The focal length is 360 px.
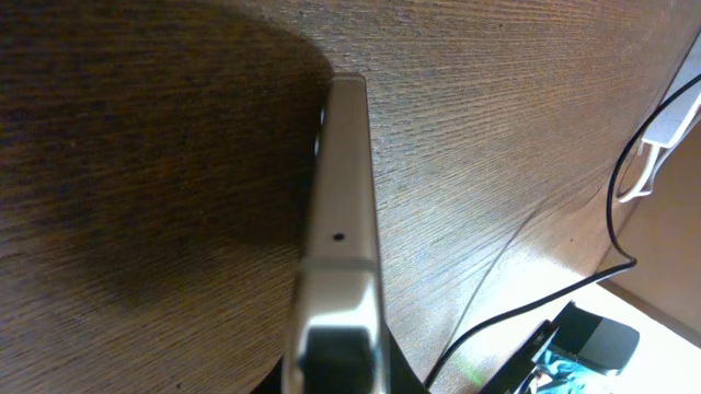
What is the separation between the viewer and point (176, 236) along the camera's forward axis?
75 millimetres

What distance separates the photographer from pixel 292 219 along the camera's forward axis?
95 mm

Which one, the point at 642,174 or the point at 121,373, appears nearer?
the point at 121,373

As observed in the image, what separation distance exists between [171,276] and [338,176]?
47 mm

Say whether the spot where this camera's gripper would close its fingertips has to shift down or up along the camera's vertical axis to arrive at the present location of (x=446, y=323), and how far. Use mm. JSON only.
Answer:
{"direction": "down", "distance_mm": 46}

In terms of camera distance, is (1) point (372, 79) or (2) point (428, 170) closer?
(1) point (372, 79)

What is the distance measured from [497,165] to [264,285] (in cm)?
12.2

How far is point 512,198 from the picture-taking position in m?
0.200

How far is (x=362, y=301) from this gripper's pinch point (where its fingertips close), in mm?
52

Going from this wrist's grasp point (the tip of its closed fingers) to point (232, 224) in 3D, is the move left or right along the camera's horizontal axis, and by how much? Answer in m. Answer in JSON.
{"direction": "left", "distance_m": 0.027}

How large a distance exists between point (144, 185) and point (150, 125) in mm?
12

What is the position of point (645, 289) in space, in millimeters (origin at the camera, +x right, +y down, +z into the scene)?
(657, 205, 784)

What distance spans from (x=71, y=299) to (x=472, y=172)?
139 millimetres

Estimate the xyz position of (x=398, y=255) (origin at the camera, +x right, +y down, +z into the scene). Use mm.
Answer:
(19, 23, 142)

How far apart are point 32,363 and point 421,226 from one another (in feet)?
0.392

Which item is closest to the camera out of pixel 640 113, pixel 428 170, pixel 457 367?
pixel 428 170

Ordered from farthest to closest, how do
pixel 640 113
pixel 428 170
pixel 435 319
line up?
pixel 640 113 → pixel 435 319 → pixel 428 170

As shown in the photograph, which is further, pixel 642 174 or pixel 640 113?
pixel 642 174

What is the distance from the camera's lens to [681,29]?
0.932 ft

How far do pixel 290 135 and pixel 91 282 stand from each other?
5.0cm

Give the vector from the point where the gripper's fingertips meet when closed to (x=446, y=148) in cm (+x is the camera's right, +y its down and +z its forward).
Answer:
(3.6, -5.2, 3.5)

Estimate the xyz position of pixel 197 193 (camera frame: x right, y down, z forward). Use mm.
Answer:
(-32, -1, 74)

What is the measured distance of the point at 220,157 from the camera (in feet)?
0.241

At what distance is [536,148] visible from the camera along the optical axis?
0.190 meters

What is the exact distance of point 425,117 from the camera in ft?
0.373

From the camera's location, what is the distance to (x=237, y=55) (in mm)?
67

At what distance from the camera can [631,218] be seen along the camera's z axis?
0.767 metres
